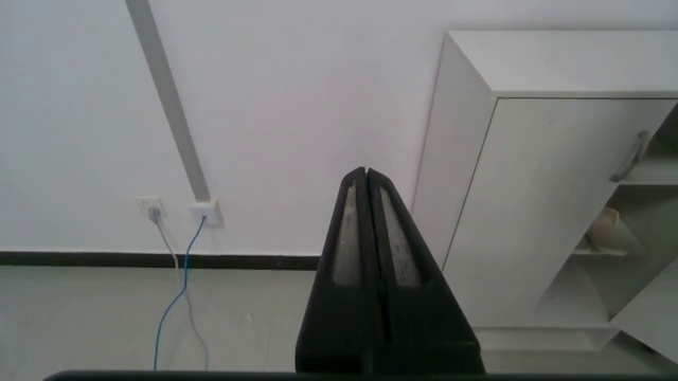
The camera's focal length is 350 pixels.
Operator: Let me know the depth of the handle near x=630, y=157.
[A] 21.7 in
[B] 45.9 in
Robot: [A] 21.7 in
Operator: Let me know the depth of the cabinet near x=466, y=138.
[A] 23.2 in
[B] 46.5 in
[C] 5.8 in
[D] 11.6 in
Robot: [A] 23.2 in
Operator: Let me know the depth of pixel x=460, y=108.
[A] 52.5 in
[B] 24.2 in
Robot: [B] 24.2 in
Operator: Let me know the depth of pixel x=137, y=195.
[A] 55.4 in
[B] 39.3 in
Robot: [B] 39.3 in
